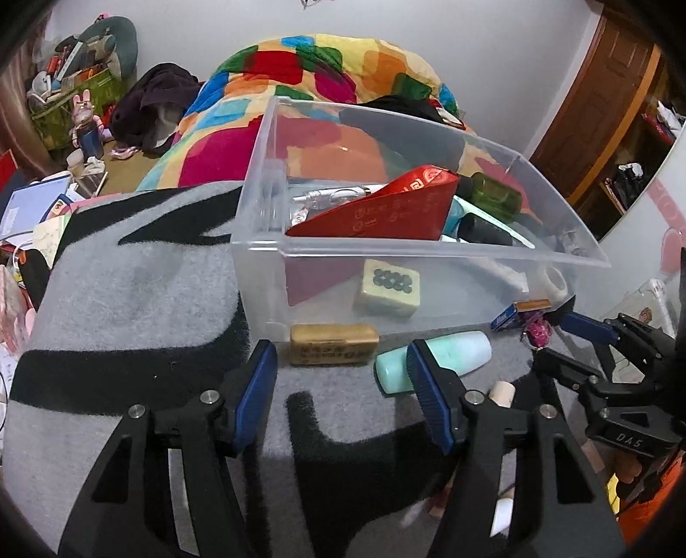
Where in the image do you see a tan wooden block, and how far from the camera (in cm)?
(334,344), 11.3 cm

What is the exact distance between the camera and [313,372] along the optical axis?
12.5cm

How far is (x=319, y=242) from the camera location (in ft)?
0.26

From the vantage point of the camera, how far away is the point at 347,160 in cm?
21.4

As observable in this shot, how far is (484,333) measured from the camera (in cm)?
14.2

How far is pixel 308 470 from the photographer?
0.310ft

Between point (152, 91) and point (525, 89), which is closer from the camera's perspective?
point (152, 91)

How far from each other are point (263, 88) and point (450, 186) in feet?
1.85

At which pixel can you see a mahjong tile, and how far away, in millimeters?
(387, 288), 102 millimeters

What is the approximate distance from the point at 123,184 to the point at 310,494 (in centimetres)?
79.6

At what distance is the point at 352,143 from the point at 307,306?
159 millimetres

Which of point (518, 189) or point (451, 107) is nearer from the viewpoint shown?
point (518, 189)

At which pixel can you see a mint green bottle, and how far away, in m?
[461, 352], 0.130 m

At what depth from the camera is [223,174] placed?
1.020 feet

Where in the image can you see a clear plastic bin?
[428, 251]

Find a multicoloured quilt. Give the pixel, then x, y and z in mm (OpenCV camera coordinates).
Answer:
[307,71], at (-92, -543, 540)

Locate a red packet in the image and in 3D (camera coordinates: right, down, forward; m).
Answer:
(385, 210), at (0.022, -0.036, 0.134)

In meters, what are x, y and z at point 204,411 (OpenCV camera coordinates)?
(-0.042, 0.040, 0.065)

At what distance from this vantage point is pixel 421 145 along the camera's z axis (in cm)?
20.7

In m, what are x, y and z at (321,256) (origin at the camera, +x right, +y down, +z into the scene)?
(-0.006, -0.007, 0.079)

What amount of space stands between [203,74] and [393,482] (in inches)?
72.07

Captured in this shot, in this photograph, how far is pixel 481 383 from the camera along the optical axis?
13.4 cm

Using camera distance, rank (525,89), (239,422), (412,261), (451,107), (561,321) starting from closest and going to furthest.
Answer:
(239,422)
(412,261)
(561,321)
(451,107)
(525,89)
